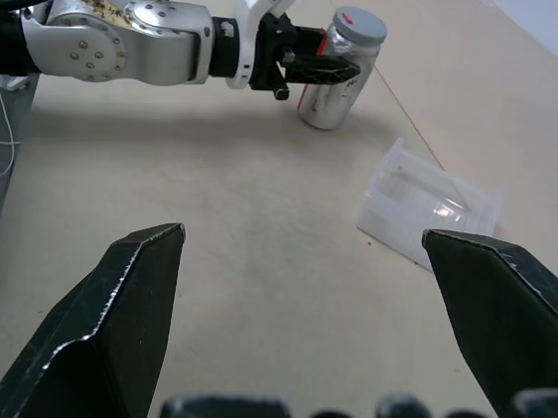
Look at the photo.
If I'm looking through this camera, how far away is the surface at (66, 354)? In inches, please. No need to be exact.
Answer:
2 in.
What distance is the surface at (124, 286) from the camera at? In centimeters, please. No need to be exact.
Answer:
7 cm.
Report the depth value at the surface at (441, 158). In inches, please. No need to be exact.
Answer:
17 in.
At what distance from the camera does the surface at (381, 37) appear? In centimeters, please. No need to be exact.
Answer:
35 cm.
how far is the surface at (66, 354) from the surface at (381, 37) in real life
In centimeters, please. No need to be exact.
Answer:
36 cm.
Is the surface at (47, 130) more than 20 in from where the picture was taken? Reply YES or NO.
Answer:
NO.
